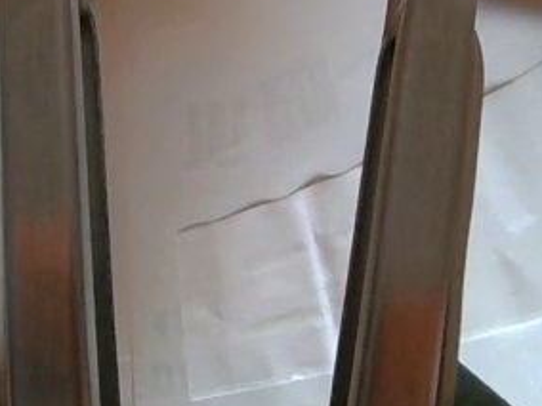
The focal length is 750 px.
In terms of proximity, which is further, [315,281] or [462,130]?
[315,281]

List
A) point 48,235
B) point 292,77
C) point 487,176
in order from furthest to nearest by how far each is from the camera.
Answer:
point 487,176 → point 292,77 → point 48,235

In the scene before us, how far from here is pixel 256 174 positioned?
0.165m

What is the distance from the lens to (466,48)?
7.7 cm

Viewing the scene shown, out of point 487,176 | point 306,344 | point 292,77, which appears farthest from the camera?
point 487,176

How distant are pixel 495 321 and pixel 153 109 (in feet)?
0.360

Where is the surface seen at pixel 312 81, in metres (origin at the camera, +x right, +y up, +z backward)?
(0.009, 0.027, -0.166)

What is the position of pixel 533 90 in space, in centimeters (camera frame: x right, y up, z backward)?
(6.5, 2.8, -18.8)

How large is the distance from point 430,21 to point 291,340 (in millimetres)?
87

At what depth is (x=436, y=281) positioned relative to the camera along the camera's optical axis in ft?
0.242

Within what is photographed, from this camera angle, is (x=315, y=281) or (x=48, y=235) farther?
(x=315, y=281)

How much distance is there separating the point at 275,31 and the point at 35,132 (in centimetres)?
11.1

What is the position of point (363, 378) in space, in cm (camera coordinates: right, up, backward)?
(0.9, -1.6, -7.3)

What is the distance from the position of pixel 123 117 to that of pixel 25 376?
0.127 m

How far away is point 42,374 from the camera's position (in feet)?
0.232

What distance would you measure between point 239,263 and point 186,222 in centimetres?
1.9

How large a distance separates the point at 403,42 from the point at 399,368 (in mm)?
32

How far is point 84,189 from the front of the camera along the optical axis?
2.91 inches

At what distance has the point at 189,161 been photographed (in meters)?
0.176

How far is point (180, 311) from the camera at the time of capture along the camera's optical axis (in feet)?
0.536

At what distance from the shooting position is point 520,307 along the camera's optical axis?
20.6 cm

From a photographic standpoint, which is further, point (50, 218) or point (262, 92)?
point (262, 92)

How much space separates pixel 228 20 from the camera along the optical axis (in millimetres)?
183
